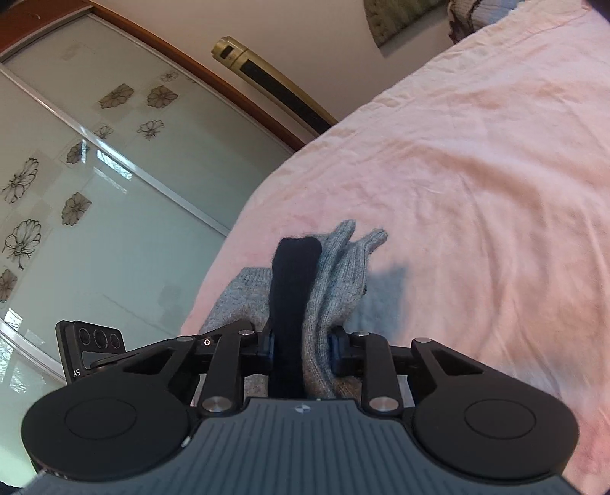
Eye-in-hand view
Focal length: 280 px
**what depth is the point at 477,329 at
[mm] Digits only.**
138

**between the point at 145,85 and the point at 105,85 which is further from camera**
point at 145,85

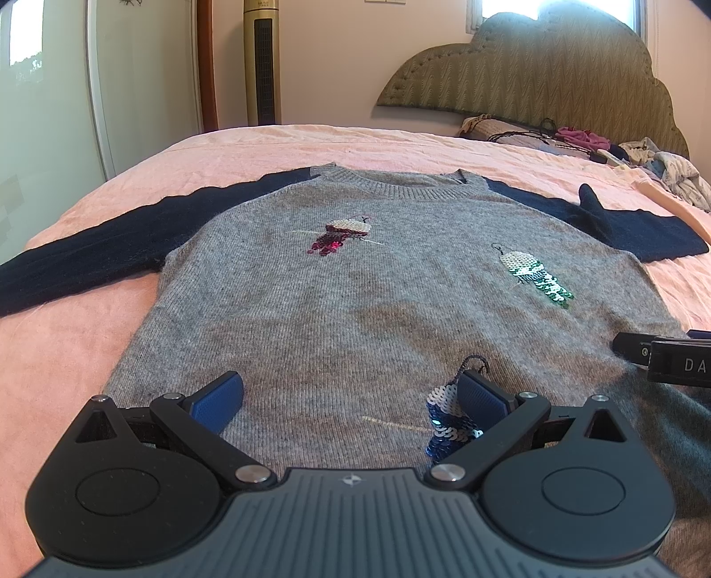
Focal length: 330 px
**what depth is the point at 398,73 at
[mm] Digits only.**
1142

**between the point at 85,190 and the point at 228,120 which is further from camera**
point at 228,120

